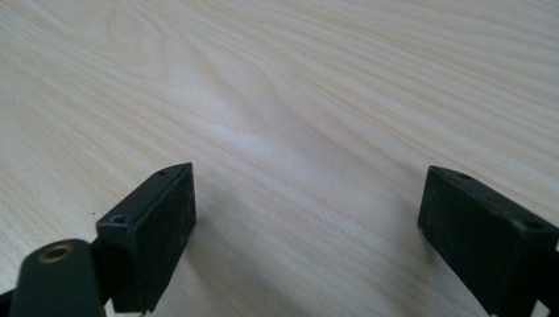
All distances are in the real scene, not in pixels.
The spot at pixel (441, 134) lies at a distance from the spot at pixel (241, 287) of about 0.098 meters.
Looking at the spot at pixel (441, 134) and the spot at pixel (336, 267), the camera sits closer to the spot at pixel (336, 267).
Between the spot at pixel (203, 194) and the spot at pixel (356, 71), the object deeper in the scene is the spot at pixel (356, 71).
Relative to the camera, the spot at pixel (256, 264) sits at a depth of 0.095 meters.
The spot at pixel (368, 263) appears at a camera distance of 0.095 meters.
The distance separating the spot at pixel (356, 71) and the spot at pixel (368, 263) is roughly 0.086 meters.
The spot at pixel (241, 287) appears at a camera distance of 0.092 meters.
